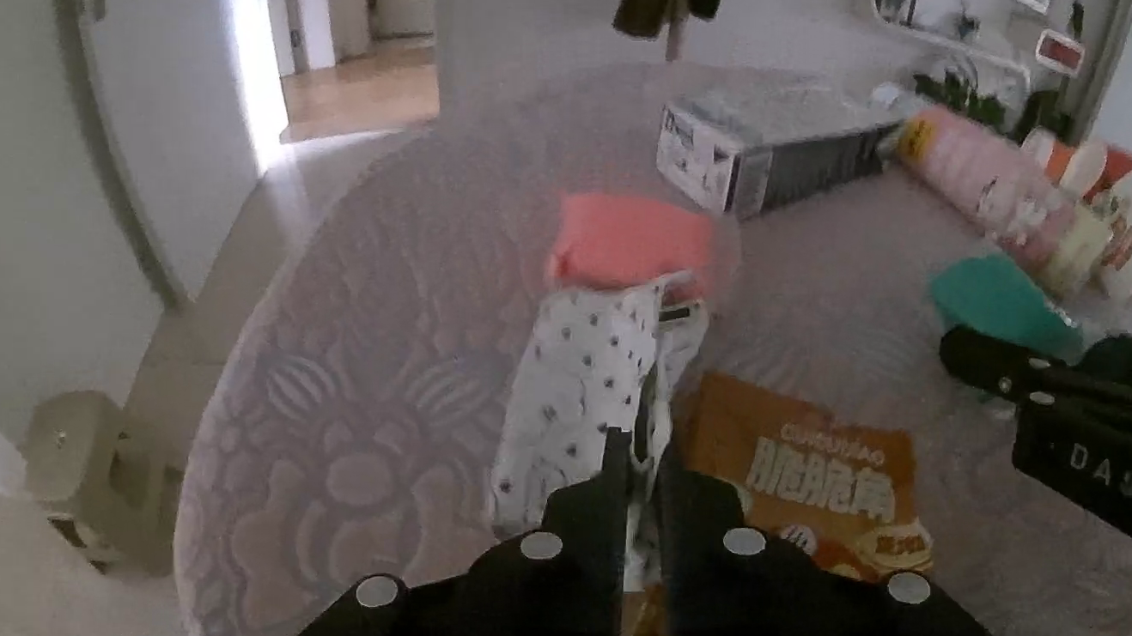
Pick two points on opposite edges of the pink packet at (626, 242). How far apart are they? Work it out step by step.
True span ≈ 5.7 cm
Edge pixels: (557, 235), (716, 251)
Apparent span = √((716 − 557)² + (251 − 235)²) = 160 px
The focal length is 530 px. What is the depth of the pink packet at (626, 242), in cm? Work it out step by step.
Depth = focal length × true span ÷ apparent span = 530 × 5.7 ÷ 160 = 18.9 cm
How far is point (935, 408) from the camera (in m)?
0.167
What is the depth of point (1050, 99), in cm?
178.9
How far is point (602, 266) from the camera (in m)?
0.177
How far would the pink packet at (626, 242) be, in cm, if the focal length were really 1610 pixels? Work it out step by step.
Depth = focal length × true span ÷ apparent span = 1610 × 5.7 ÷ 160 = 57.4 cm
